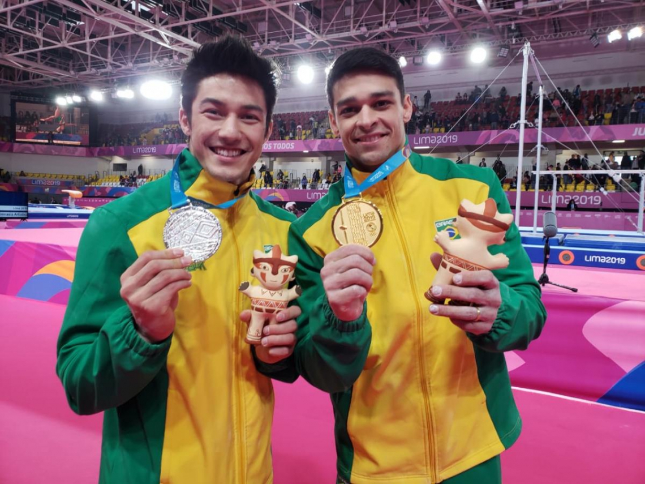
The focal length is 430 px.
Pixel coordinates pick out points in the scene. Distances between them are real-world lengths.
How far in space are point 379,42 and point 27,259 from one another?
1344 cm

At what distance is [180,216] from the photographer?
42.8 inches

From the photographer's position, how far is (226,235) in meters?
1.14

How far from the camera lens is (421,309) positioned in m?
1.14

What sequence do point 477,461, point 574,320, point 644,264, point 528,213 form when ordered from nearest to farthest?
1. point 477,461
2. point 574,320
3. point 644,264
4. point 528,213

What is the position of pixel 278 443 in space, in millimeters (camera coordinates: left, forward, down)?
(239, 2299, 1085)

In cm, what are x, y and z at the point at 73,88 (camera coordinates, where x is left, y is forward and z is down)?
(1364, 2341, -841)

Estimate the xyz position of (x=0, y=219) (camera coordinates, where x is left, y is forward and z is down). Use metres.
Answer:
(5.80, 7.70, -0.41)

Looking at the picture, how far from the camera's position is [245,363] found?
1.11 m

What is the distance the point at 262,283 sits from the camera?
101 centimetres

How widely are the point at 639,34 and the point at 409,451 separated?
12.6 meters

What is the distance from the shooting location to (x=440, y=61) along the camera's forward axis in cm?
1766

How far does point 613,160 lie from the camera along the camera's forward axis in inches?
544

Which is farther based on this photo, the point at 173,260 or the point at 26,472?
the point at 26,472

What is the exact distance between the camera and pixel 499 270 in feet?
4.04

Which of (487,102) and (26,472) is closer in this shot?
(26,472)

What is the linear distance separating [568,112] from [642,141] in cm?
273

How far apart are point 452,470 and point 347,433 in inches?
11.3

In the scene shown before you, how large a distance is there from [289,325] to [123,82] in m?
23.8

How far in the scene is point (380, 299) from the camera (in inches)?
46.1

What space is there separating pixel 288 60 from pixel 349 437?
18639 millimetres

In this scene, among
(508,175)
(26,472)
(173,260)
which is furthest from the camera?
(508,175)

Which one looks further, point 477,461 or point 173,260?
point 477,461
